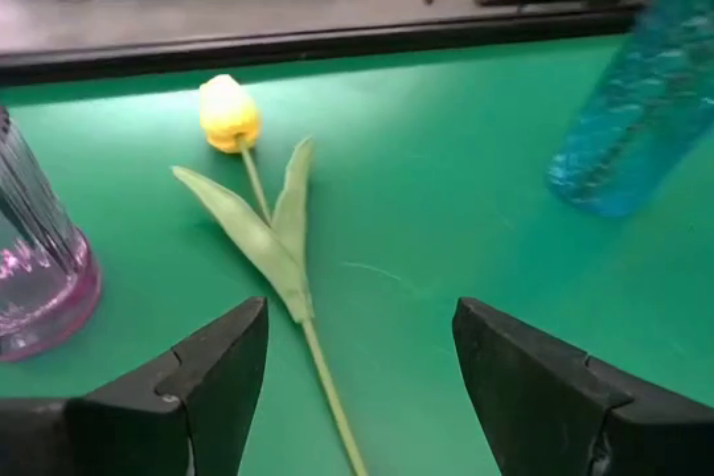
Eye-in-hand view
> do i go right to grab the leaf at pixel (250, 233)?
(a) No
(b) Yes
a
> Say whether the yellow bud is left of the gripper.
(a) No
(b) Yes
b
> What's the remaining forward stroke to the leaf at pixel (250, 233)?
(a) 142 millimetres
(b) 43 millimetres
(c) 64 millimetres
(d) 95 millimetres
d
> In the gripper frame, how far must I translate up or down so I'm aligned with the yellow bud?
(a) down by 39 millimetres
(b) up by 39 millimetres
b
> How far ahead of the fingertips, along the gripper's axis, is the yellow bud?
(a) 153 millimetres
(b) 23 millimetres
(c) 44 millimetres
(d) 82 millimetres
a
